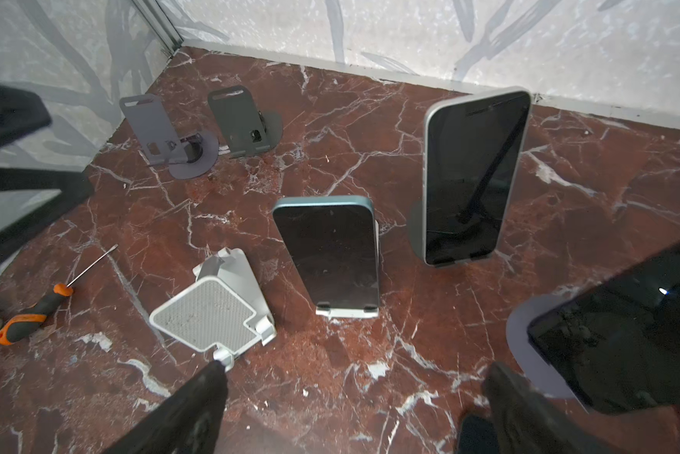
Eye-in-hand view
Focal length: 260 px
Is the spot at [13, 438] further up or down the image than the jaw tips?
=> down
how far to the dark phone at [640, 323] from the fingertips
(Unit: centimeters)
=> 19.0 cm
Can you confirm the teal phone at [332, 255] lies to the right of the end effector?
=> nope
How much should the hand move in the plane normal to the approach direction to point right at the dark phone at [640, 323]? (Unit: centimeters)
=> right 17.8 cm, down 3.6 cm
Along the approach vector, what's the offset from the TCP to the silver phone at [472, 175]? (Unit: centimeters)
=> 13.4 cm
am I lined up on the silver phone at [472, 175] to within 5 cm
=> nope
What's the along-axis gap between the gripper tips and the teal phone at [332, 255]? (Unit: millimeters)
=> 112 mm
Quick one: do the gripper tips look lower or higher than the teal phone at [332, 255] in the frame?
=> lower
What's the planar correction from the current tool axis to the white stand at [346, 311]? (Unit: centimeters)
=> left 0.9 cm, down 11.7 cm
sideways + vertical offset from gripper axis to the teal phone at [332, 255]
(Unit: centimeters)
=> left 1.9 cm, down 2.5 cm
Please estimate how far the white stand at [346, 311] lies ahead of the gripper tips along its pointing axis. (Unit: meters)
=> 0.151 m
